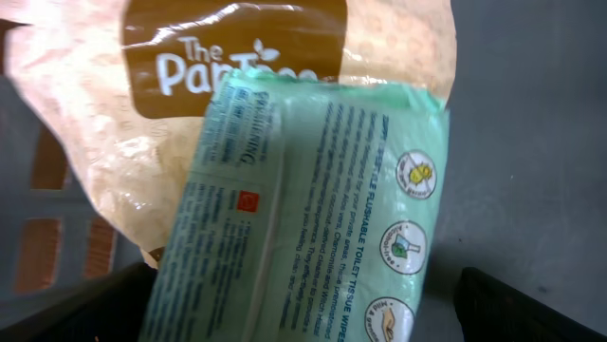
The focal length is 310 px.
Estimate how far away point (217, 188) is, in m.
0.079
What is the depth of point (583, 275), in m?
0.103
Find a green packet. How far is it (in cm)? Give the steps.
Pixel: (296, 256)
Endpoints: (180, 203), (433, 228)
Span in pixels = √((433 − 180)² + (228 − 203)²) = 254 px
Physical span ≈ 6.6 cm
Distance = focal length × physical span ÷ span in pixels = 310 × 6.6 ÷ 254 = 8.1 cm
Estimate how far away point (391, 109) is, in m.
0.082
